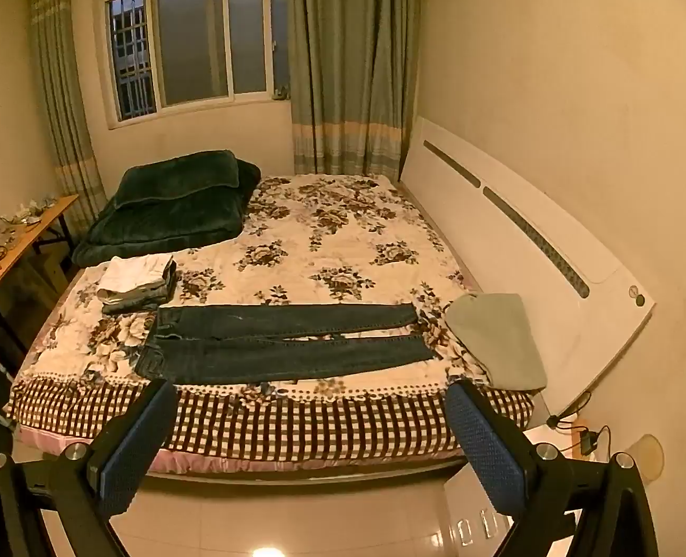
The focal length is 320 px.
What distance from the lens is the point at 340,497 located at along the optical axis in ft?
3.39

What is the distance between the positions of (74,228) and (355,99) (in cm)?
263.5

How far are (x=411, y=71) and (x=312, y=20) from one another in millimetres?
777

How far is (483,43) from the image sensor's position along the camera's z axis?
3.793ft

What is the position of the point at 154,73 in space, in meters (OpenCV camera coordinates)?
(-1.401, -1.618, 1.799)

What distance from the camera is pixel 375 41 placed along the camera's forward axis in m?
1.78

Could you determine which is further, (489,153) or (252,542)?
(489,153)

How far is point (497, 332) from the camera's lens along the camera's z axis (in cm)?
102.2

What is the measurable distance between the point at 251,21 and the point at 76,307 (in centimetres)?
221.0

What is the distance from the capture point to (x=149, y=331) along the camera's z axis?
1.01m

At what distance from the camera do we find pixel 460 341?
1.08 metres

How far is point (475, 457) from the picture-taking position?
0.10 metres

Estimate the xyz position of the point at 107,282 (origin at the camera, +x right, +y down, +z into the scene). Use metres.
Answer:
(-0.956, 0.008, 1.063)

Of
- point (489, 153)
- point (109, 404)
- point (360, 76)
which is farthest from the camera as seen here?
point (360, 76)

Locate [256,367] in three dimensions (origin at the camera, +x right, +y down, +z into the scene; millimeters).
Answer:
(-261, 273, 939)

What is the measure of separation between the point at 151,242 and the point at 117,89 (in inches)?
67.39

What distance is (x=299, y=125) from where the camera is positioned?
2.14 m

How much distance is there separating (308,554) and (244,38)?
3.01m

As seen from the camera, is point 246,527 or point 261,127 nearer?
point 246,527

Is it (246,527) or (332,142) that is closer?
(246,527)

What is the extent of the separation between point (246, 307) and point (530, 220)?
111.3 centimetres

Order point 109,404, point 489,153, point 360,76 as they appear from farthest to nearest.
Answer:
point 360,76 > point 489,153 > point 109,404

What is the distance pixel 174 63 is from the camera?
1825mm
